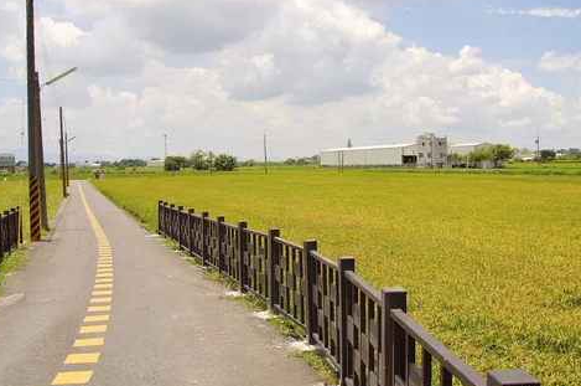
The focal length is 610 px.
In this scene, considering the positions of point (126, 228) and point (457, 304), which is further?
point (126, 228)

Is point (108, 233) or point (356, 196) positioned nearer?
point (108, 233)

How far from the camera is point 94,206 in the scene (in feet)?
135

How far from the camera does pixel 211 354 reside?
708 centimetres

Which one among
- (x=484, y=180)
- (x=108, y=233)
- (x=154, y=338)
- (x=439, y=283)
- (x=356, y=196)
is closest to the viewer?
(x=154, y=338)

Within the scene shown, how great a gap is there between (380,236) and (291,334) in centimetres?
1248

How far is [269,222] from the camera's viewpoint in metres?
25.7

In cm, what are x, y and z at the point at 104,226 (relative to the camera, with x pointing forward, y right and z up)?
(2640, -799, -144)

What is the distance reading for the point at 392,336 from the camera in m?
4.13

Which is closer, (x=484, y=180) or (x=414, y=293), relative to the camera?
(x=414, y=293)

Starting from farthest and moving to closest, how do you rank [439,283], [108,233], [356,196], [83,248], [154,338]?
[356,196]
[108,233]
[83,248]
[439,283]
[154,338]

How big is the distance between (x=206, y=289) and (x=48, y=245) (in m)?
11.1

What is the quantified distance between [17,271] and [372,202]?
2561cm

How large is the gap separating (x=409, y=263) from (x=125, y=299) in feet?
21.8

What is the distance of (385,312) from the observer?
164 inches

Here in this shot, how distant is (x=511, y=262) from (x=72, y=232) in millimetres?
16992

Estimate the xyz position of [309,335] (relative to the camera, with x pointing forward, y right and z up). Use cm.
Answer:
(725, 22, -168)

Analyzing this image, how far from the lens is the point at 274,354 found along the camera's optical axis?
701 centimetres

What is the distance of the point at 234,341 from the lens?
7.59 metres

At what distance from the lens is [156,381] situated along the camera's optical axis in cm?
618

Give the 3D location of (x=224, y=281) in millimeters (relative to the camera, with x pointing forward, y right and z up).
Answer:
(11854, -1268, -1699)

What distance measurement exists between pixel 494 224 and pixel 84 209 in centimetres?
2592

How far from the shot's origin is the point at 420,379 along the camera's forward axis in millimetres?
3689
